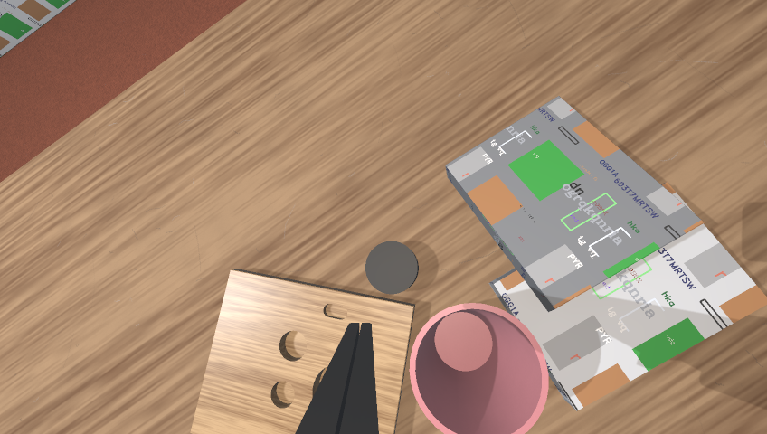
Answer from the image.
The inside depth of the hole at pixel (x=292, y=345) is 0.010 m.
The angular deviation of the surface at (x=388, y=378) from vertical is 90 deg.
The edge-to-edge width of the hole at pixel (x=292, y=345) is 0.021 m.
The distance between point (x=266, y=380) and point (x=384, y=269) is 0.120 m.
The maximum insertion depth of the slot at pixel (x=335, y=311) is 0.005 m.
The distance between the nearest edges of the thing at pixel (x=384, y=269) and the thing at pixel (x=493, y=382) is 0.028 m.
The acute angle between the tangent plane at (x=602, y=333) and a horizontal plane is 0 deg.
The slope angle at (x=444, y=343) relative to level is 0 deg.
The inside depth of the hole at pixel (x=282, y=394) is 0.009 m.
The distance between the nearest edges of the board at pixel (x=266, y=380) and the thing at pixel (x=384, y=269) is 0.005 m.
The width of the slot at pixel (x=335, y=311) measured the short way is 0.010 m.
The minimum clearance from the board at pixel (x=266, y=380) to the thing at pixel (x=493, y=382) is 0.013 m.
